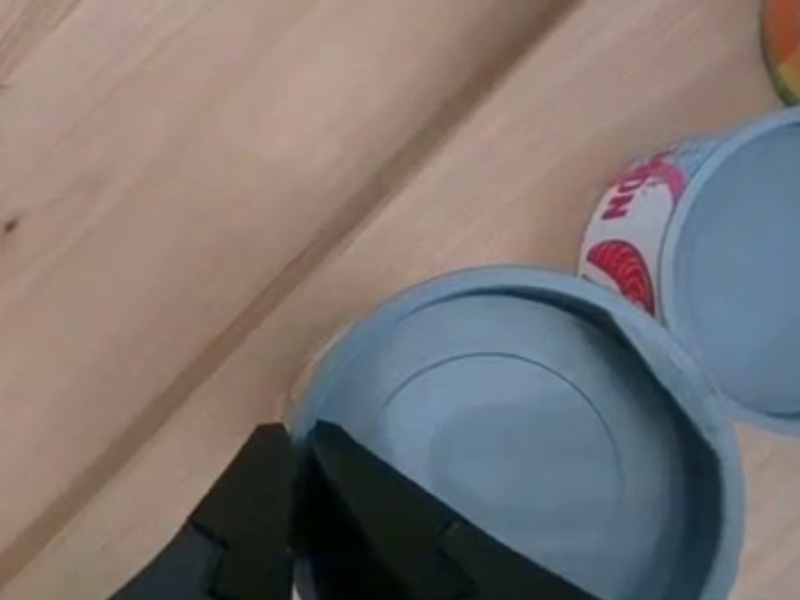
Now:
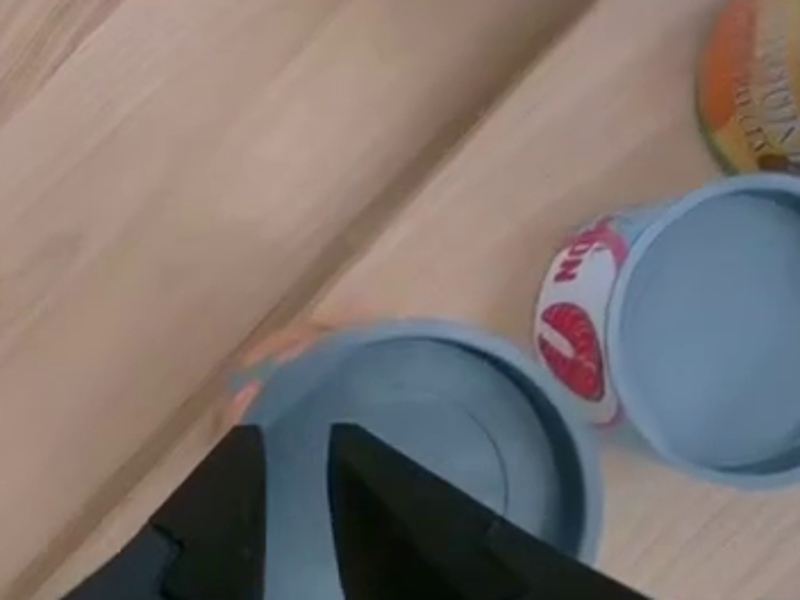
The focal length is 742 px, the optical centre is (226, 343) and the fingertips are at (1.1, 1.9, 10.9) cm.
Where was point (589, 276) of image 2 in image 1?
[642, 212]
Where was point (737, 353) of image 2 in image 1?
[795, 294]
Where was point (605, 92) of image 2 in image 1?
[662, 18]
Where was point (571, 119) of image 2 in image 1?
[626, 47]
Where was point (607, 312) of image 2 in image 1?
[661, 249]
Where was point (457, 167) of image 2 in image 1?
[504, 97]
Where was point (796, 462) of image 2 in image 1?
out of view
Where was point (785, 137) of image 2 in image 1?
out of view
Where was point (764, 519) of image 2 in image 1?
out of view
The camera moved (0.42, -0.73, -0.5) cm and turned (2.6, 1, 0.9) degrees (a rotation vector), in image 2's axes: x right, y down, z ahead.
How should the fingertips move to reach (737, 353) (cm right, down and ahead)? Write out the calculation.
Match in image 1: (795, 294)
Lens distortion: small
With the camera's turn undone = (795, 294) rotated by (-2.6, -1, -0.9) degrees = (773, 319)
Shift in x = 773 - 737 = 36 px
Pixels from centre = 773 - 226 = 547 px
Depth = (focal length * move right - pixels from centre * move ahead) / shift = (742 * 0.42 - 547 * (-0.5)) / 36 = (311.64 - (-273.5)) / 36 = 585.14 / 36 = 16.3 cm
Right of the camera: about 11.4 cm
Down from the camera: about 0.2 cm
Offset = (right, down, depth) - fingertips = (11.4, 0.2, 16.3) - (1.1, 1.9, 10.9) = (10.3, -1.7, 5.4) cm
Between the fingers? no
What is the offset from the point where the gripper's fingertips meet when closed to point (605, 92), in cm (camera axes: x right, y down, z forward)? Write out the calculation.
Match in image 1: (662, 18)
Lens distortion: small
With the camera's turn undone = (662, 18) rotated by (-2.6, -1, -0.9) degrees = (632, 54)
Shift in y = 54 - 92 = -38 px
Pixels from centre = 54 - 343 = -289 px
Depth = (focal length * move down - pixels from centre * move ahead) / shift = (742 * (-0.73) - (-289) * (-0.5)) / (-38) = (-541.66 - 144.5) / (-38) = -686.16 / (-38) = 18.1 cm
Right of the camera: about 9.4 cm
Down from the camera: about -6.2 cm
Offset = (right, down, depth) - fingertips = (9.4, -6.2, 18.1) - (1.1, 1.9, 10.9) = (8.3, -8.1, 7.2) cm
Between the fingers? no
